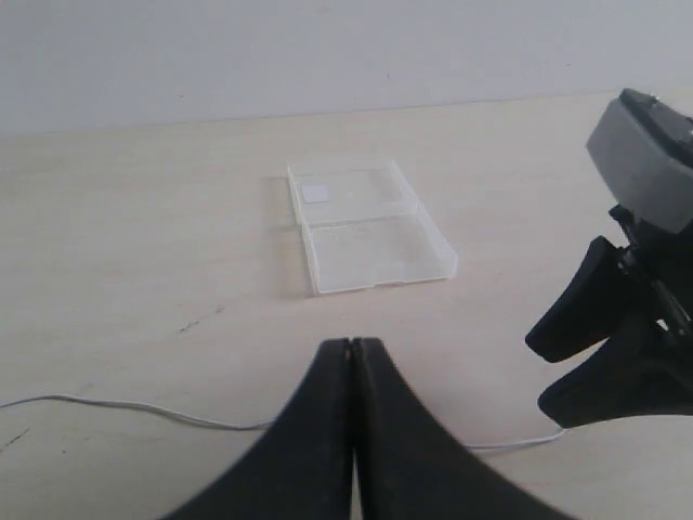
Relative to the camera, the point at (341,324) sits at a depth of 15 in.
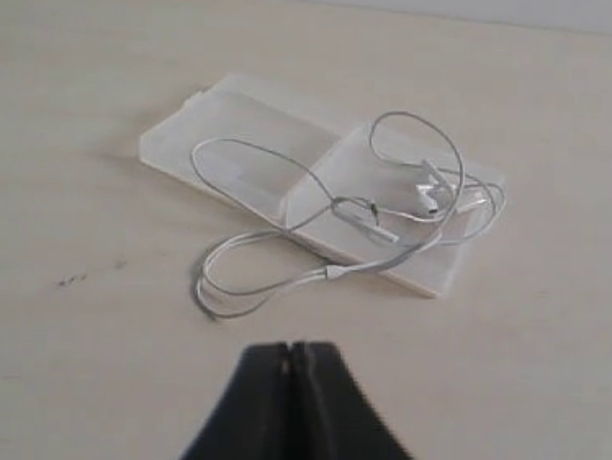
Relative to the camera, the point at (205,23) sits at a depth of 24 in.
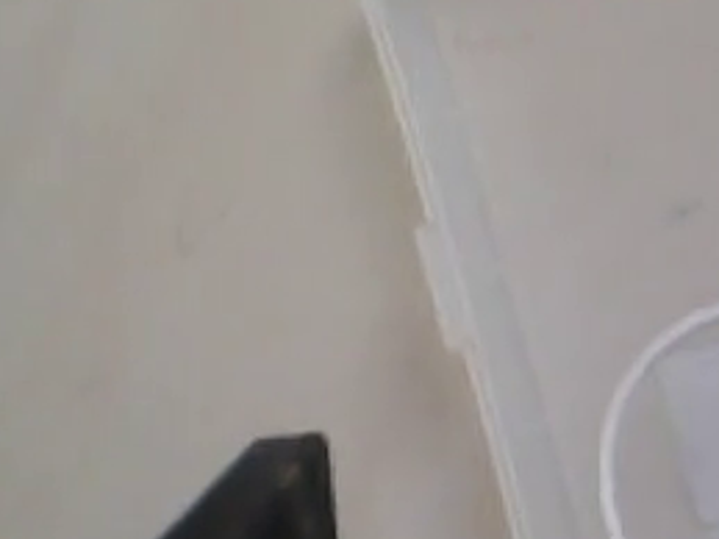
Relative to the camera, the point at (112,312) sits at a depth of 11 in.
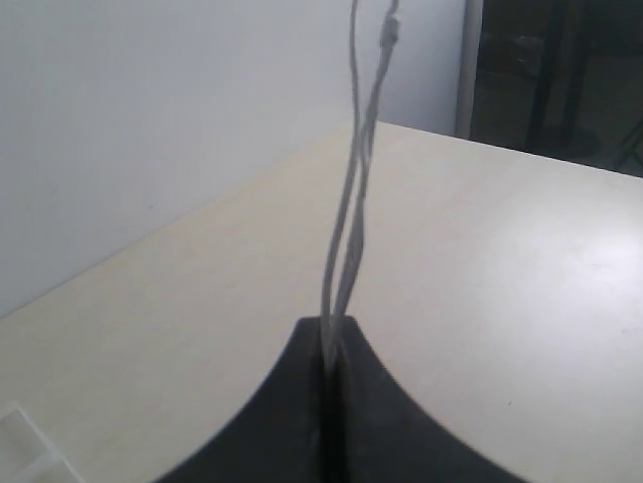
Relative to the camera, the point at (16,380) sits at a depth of 22 in.
